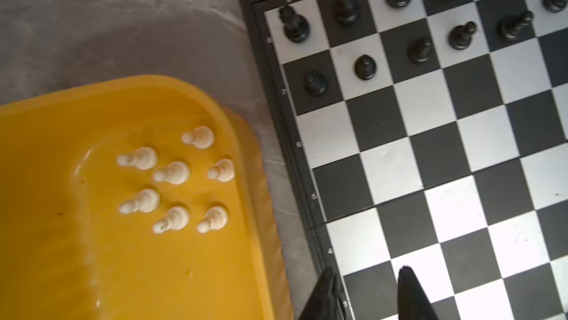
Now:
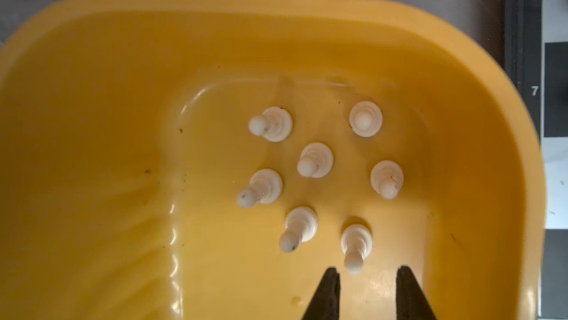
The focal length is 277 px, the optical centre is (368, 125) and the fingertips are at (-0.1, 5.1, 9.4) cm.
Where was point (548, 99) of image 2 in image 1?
[294, 94]
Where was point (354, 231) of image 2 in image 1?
[211, 211]
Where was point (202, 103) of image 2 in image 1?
[92, 159]
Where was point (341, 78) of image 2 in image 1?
[179, 116]
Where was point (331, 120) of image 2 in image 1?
[180, 144]
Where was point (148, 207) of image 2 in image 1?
[64, 239]
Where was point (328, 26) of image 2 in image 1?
[118, 94]
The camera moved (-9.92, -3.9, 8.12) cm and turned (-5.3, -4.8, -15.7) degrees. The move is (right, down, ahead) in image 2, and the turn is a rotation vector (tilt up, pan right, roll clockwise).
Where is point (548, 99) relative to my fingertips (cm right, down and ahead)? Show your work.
Same point in image 1: (294, 94)
Lens distortion: small
Corrected for the turn = (294, 94) rotated by (5.3, 4.8, 15.7) degrees = (332, 53)
Shift in x = 332 - 548 = -216 px
Pixels from centre = 332 - 368 = -36 px
Depth = (focal length * move right - pixels from centre * move ahead) / shift = (277 * (-9.92) - (-36) * 8.12) / (-216) = (-2747.84 - (-292.32)) / (-216) = -2455.52 / (-216) = 11.4 cm
Right of the camera = (x - centre x) * depth / focal length = (548 - 368) * 11.4 / 277 = 7.4 cm
Down from the camera = (y - centre y) * depth / focal length = (99 - 125) * 11.4 / 277 = -1.1 cm
Offset = (right, down, depth) - fingertips = (7.4, -1.1, 11.4) - (-0.1, 5.1, 9.4) = (7.5, -6.2, 2.0) cm
Between the fingers? no
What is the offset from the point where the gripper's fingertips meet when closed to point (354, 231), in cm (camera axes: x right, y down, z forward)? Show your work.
Same point in image 1: (211, 211)
Lens distortion: small
Corrected for the turn = (211, 211) rotated by (5.3, 4.8, 15.7) degrees = (230, 141)
Shift in x = 230 - 354 = -124 px
Pixels from centre = 230 - 368 = -138 px
Depth = (focal length * move right - pixels from centre * move ahead) / shift = (277 * (-9.92) - (-138) * 8.12) / (-124) = (-2747.84 - (-1120.56)) / (-124) = -1627.28 / (-124) = 13.1 cm
Right of the camera ≈ -0.7 cm
Down from the camera ≈ 4.7 cm
Offset = (right, down, depth) - fingertips = (-0.7, 4.7, 13.1) - (-0.1, 5.1, 9.4) = (-0.6, -0.4, 3.7) cm
Between the fingers? no
